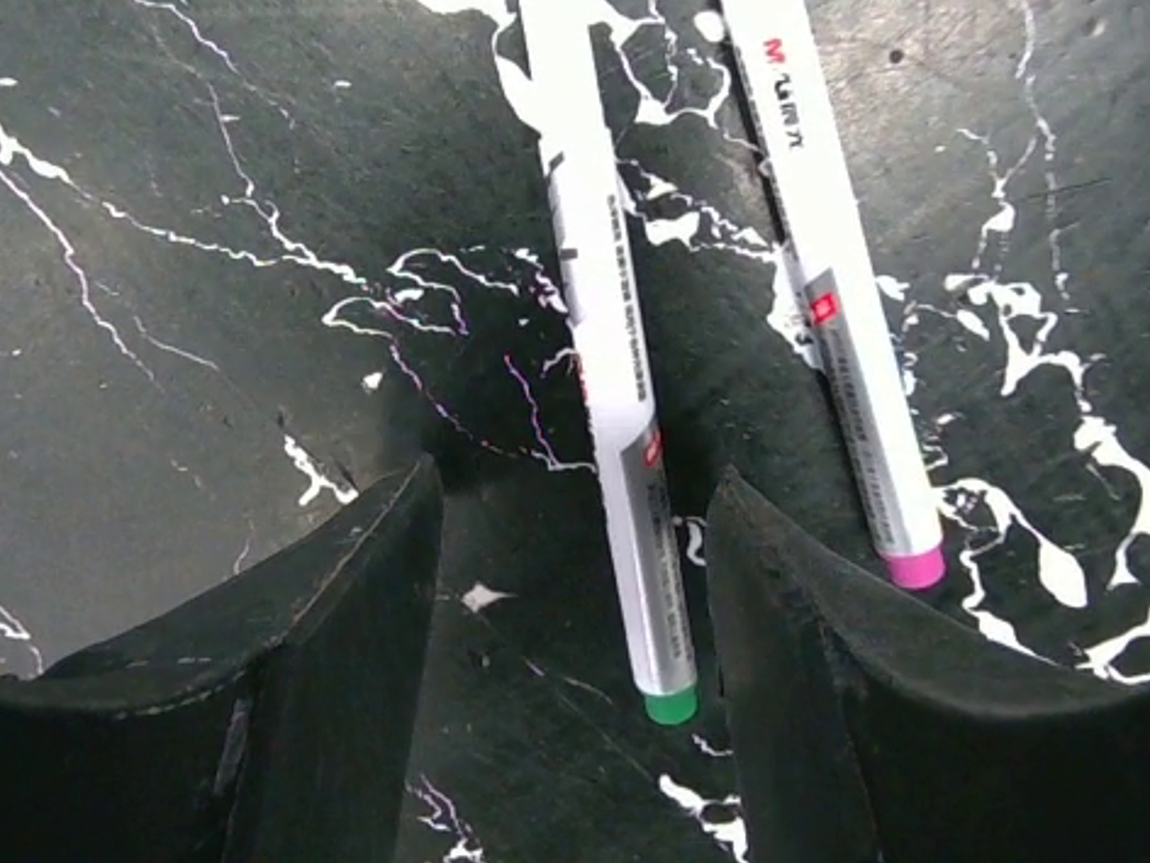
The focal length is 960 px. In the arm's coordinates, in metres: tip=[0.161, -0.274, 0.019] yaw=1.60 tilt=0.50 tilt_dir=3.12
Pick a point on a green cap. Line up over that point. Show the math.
Green cap: at (671, 710)
Where the gripper would land: (567, 475)
Gap right in the image ≈ 0.017 m
Gap up in the image ≈ -0.040 m
Image right, in the arm's axes = (cos(yaw), sin(yaw)) = (cos(1.60), sin(1.60)) = (-0.029, 1.000)
Image up, in the arm's axes = (-sin(yaw), cos(yaw)) = (-1.000, -0.029)
Move = gap right × image right + gap up × image up = 0.017 × (-0.029, 1.000) + (-0.040) × (-1.000, -0.029) = (0.040, 0.018) m
Target = tip + move = (0.161, -0.274) + (0.040, 0.018) = (0.201, -0.256) m
Length of the move = √(0.040² + 0.018²) = 0.044 m
Lined up already (within 0.02 m)? 0.044 ≥ 0.02, so no
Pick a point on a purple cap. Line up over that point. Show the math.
Purple cap: at (919, 564)
Where the gripper would land: (567, 475)
Gap right in the image ≈ 0.055 m
Gap up in the image ≈ -0.011 m
Image right, in the arm's axes = (cos(yaw), sin(yaw)) = (cos(1.60), sin(1.60)) = (-0.029, 1.000)
Image up, in the arm's axes = (-sin(yaw), cos(yaw)) = (-1.000, -0.029)
Move = gap right × image right + gap up × image up = 0.055 × (-0.029, 1.000) + (-0.011) × (-1.000, -0.029) = (0.009, 0.055) m
Target = tip + move = (0.161, -0.274) + (0.009, 0.055) = (0.170, -0.219) m
Length of the move = √(0.009² + 0.055²) = 0.056 m
Lined up already (within 0.02 m)? 0.056 ≥ 0.02, so no
